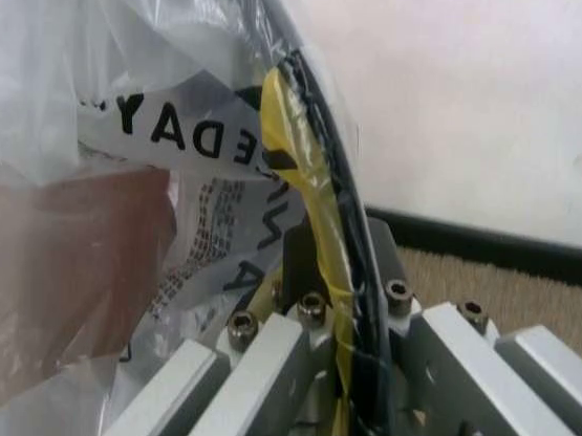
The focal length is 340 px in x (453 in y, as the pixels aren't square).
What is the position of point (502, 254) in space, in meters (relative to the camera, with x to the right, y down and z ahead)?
(0.290, 0.037, 0.459)

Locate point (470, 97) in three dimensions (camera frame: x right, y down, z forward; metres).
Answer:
(0.194, -0.098, 0.362)

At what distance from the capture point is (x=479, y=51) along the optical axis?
334 mm

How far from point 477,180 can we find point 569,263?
15.4 cm

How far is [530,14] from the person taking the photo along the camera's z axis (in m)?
0.302

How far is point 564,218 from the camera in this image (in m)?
0.400

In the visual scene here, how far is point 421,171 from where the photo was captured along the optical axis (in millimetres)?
436

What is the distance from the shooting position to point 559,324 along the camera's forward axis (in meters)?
0.425

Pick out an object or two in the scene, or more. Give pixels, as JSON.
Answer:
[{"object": "garbage bag", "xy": [170, 146]}]

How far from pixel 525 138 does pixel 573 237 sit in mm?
131

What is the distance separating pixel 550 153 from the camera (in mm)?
365

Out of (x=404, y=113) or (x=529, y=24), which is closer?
(x=529, y=24)

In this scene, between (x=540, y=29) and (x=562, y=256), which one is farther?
(x=562, y=256)

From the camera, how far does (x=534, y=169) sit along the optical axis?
0.381 m

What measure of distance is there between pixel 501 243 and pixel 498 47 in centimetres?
21.2

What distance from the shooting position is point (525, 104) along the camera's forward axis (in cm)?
34.5

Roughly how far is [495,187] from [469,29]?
0.157m
